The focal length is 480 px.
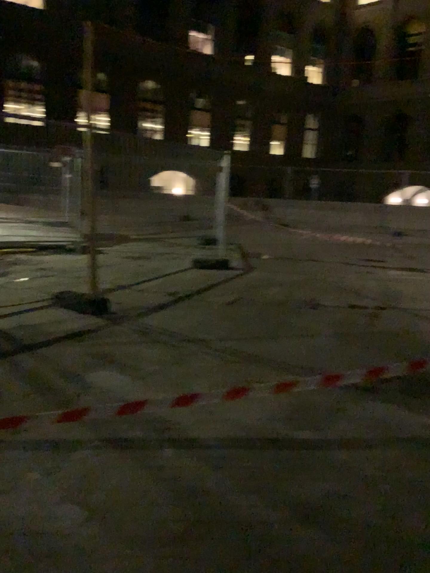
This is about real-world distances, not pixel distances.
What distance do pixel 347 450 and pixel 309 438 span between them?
22 cm

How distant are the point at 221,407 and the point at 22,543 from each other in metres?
1.49

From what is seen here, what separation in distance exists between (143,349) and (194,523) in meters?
2.13

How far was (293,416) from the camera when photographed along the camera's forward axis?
3008 mm

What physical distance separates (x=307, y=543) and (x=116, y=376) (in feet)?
6.33

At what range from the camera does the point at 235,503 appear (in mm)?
2123

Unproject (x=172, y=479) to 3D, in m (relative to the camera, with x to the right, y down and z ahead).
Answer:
(-0.20, 0.95, 2.28)

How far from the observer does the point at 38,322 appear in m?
4.54

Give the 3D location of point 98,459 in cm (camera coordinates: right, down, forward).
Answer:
(-59, 91, 243)

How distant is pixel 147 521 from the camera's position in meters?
1.99

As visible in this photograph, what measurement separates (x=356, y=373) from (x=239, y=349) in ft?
3.23

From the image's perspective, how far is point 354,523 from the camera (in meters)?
2.03

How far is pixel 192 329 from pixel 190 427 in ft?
6.05

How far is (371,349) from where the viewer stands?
14.0 ft

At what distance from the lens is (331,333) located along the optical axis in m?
4.59

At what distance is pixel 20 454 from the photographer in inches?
97.2

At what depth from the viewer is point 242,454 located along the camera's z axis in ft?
8.29

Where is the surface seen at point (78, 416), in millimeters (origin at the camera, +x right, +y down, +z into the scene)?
(-817, 819, 2869)
